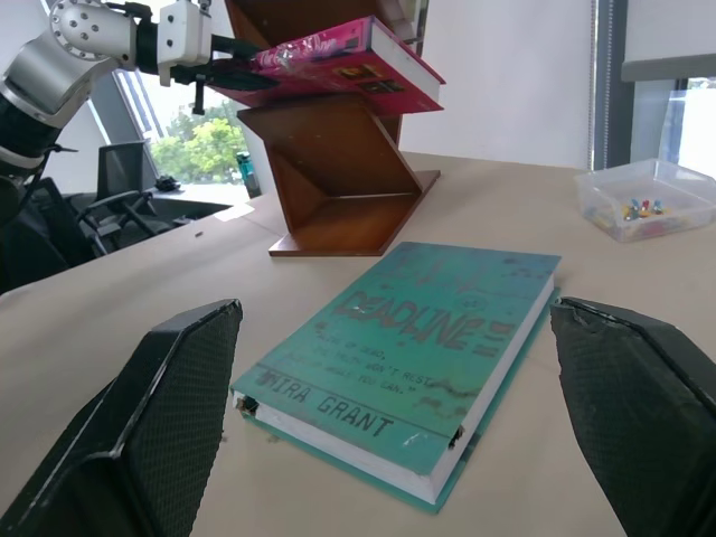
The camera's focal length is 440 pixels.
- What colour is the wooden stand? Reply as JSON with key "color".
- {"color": "brown"}
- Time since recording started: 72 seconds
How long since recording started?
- 72 seconds
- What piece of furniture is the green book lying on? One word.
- Table
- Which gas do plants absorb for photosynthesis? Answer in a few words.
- Carbon dioxide
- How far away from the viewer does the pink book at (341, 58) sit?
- Approx. 39.2 centimeters
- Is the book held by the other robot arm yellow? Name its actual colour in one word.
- Pink
